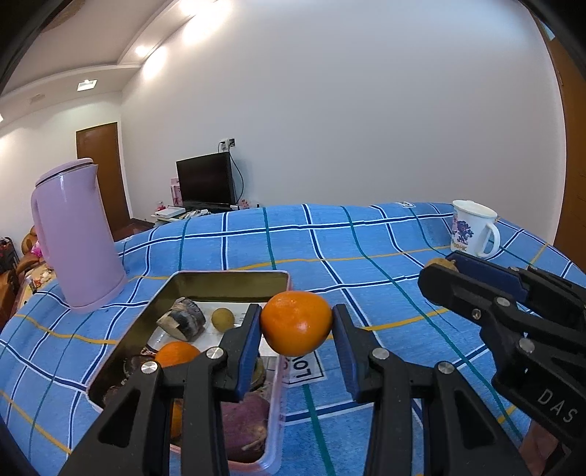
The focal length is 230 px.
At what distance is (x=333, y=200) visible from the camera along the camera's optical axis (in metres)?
1.474

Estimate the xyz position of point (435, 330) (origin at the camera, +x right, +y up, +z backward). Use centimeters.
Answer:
(15.4, -8.6, -20.3)

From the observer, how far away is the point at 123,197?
10.507ft

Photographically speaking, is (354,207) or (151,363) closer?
(151,363)

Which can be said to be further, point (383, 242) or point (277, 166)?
point (277, 166)

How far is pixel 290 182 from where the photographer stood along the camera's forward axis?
157.9 cm

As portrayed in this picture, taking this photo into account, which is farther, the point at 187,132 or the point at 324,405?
the point at 187,132

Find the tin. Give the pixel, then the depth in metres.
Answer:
(282,370), 0.141 metres

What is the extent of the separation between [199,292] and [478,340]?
34.4cm

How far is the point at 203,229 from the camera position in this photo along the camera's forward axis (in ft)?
1.273

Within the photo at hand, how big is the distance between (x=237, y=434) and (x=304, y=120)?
5.217ft

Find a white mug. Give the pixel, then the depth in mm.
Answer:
[474,229], 307 mm

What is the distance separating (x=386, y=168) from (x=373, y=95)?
0.473m

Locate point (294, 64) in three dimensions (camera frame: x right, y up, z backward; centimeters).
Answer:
(-1.0, 130.8, -116.9)

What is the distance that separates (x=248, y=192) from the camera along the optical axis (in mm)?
1806

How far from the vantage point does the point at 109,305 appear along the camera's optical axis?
0.252 m

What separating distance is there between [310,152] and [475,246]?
1.301 meters

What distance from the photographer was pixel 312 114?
4.240 ft

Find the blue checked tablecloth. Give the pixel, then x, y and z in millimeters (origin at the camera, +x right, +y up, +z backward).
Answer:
[366,234], at (132, 32, -403)

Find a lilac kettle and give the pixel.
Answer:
(77, 234)

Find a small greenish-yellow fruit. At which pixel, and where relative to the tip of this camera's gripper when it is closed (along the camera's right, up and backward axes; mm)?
(222,319), offset (-75, -35, -88)

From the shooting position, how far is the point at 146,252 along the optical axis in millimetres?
357
